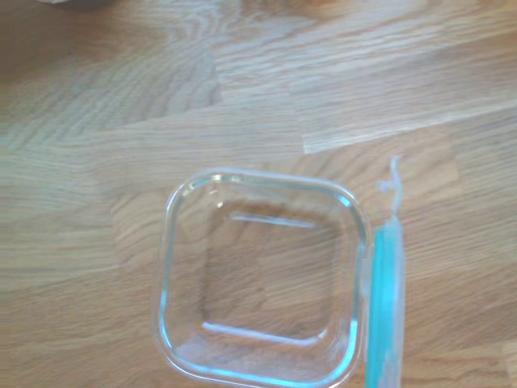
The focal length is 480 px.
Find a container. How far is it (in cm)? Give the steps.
Pixel: (261, 302)
Opposite edges: (159, 269), (371, 290)
Size in pixels = sqrt((371 - 159)**2 + (290 - 269)**2) = 213 px
Actual size ~ 15.2 cm
Depth = focal length * actual size / size in pixels = 480 * 15.2 / 213 = 34.3 cm
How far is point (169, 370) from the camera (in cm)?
34.8
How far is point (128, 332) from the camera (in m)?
0.35
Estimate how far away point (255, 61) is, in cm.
35.4
